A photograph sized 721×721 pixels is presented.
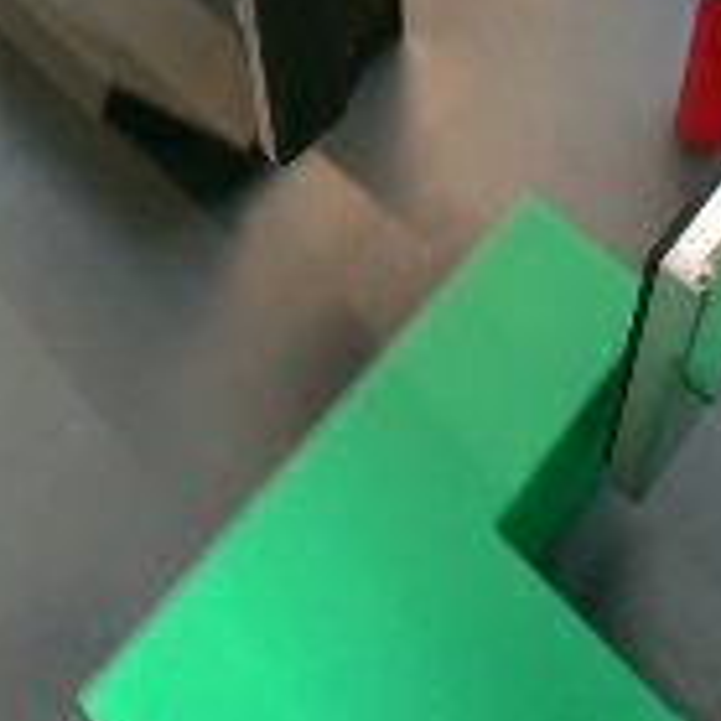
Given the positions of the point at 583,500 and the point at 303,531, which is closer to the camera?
the point at 303,531

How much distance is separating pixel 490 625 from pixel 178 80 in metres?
0.14

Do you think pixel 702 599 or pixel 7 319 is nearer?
pixel 702 599

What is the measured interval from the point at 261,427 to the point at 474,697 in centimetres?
7.4

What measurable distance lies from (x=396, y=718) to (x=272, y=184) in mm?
119

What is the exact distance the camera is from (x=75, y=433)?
17.3cm

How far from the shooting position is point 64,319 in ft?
0.62

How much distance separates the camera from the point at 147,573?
156 millimetres

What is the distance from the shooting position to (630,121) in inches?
7.89

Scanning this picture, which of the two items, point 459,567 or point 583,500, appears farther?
point 583,500

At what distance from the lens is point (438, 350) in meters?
0.14

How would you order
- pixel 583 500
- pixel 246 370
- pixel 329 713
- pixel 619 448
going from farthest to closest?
1. pixel 246 370
2. pixel 583 500
3. pixel 619 448
4. pixel 329 713

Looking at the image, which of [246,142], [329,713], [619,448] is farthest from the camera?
[246,142]

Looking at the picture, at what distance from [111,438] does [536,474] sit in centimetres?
9.2

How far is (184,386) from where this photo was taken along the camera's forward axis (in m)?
0.18

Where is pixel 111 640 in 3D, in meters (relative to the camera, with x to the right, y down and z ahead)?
(-0.046, 0.039, 0.150)

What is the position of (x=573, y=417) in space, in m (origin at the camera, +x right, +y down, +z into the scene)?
(0.034, 0.007, 0.128)

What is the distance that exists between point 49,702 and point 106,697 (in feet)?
0.13

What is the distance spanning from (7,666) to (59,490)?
2.8cm

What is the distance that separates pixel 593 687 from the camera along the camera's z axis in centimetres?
10.7

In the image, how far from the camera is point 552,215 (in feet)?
0.48

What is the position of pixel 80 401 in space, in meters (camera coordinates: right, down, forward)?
(-0.060, 0.007, 0.177)

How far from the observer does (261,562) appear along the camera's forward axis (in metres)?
0.12
